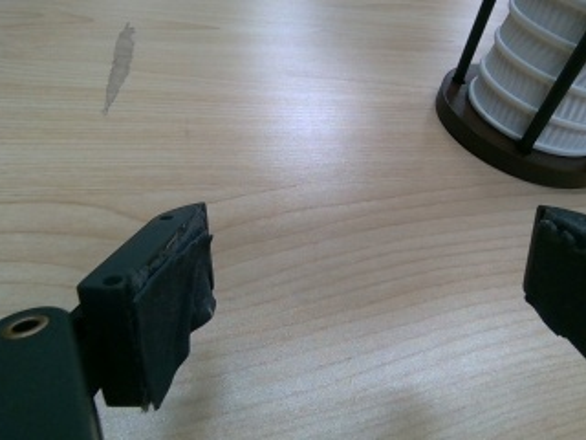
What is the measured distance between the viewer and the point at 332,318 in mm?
130

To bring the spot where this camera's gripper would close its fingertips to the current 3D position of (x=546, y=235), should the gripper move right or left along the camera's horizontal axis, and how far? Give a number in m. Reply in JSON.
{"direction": "right", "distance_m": 0.035}

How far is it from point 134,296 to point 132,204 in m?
0.097

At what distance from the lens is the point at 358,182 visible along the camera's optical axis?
17.6cm

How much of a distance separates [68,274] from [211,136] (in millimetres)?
84

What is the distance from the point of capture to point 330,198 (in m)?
0.167

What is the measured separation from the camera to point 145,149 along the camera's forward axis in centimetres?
17.5

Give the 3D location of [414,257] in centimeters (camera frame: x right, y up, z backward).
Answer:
(4.7, -1.5, -15.0)

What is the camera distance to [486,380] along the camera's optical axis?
0.393 feet

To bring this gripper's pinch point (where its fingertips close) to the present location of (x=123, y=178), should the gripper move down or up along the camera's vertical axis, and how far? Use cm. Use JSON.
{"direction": "up", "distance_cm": 2.4}

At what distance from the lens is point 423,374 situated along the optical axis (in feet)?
0.391

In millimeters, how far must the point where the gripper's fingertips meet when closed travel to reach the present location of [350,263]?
35

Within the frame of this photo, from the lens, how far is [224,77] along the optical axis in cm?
22.1

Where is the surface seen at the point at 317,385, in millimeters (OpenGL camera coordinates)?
(7, -48, -115)

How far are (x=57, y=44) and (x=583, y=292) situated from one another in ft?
0.845

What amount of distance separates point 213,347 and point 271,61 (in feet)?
0.587

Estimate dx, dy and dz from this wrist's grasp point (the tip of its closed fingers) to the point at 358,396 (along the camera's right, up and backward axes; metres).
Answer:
(-0.001, -0.044, -0.002)

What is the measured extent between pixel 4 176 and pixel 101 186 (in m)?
0.034

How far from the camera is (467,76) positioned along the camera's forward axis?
235 mm

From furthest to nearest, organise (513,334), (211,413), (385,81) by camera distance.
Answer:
(385,81)
(513,334)
(211,413)

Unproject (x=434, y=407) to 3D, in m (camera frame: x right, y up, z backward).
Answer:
(0.042, -0.055, -0.113)

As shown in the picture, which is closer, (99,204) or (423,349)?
(423,349)

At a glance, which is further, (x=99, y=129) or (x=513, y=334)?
(x=99, y=129)

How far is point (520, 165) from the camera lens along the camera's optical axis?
187 millimetres

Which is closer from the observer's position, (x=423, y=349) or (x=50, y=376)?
(x=50, y=376)

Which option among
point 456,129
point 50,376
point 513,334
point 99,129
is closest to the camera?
point 50,376

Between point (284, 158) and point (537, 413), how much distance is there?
0.135 m
